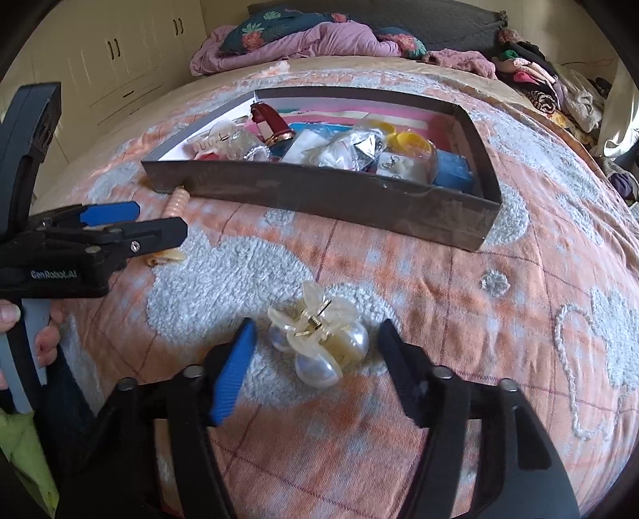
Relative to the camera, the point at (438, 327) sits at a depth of 11.2 cm.
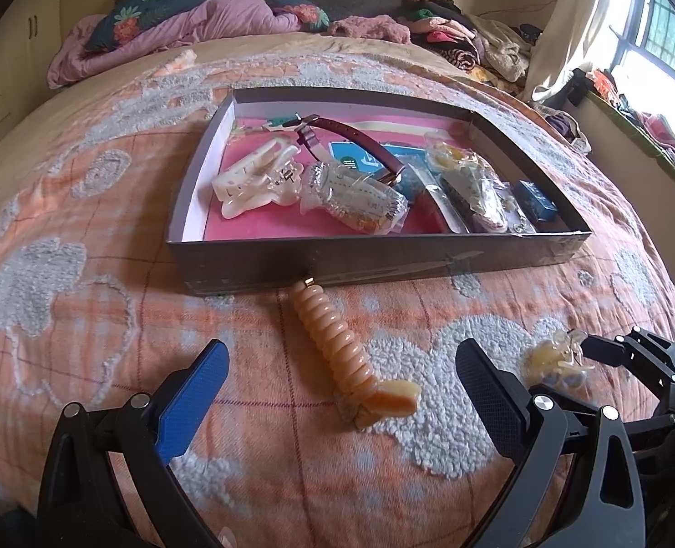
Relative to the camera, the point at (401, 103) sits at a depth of 27.7 cm.
